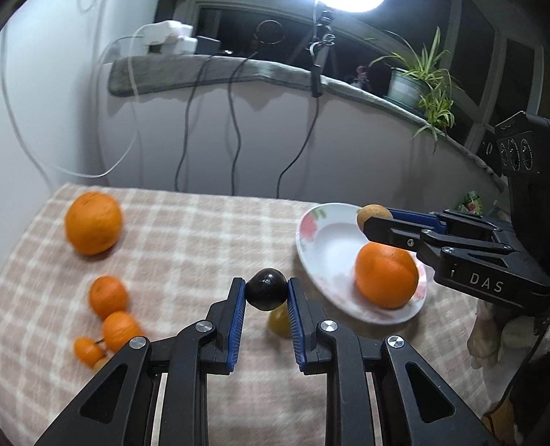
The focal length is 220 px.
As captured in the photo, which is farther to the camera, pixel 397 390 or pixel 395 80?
pixel 395 80

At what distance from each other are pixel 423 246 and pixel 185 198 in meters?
0.279

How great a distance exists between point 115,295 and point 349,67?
132.7 cm

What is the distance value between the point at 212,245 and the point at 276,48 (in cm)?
116.3

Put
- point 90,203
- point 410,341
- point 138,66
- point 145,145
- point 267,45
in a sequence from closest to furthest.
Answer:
point 90,203, point 410,341, point 138,66, point 145,145, point 267,45

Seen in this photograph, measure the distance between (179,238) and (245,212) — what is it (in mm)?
98

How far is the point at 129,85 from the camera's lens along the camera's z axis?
293 millimetres

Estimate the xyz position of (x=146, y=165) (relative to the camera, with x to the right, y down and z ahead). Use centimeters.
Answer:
(-29.3, -13.5, 43.2)

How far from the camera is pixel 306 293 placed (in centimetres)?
21.8

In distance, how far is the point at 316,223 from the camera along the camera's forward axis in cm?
26.8

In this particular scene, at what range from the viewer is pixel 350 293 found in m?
0.221

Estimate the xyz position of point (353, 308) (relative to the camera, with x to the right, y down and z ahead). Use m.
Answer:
(0.072, 0.078, 0.181)

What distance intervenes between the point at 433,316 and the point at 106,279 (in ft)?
1.223

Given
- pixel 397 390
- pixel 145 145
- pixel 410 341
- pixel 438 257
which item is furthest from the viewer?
pixel 145 145

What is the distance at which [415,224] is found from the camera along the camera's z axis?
12.6cm

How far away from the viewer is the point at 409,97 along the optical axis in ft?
1.475

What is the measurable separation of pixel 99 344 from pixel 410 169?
28.88 inches

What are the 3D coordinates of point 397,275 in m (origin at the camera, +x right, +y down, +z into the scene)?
(0.115, 0.049, 0.181)

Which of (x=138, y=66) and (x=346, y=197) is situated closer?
(x=138, y=66)

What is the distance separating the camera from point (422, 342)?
0.188m

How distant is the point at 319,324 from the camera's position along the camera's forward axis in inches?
3.05

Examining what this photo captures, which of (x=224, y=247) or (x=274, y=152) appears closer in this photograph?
(x=224, y=247)

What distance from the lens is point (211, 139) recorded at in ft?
1.401
